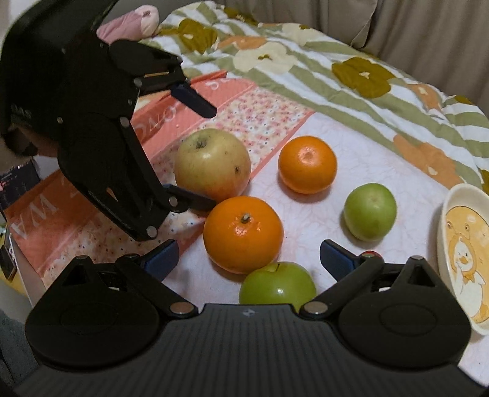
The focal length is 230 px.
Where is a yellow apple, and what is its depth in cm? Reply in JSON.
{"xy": [213, 163], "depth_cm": 18.2}
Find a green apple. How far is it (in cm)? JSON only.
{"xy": [282, 282], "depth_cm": 13.4}
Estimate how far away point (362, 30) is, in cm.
79.3
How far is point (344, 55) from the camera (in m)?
0.831
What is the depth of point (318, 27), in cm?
100.8
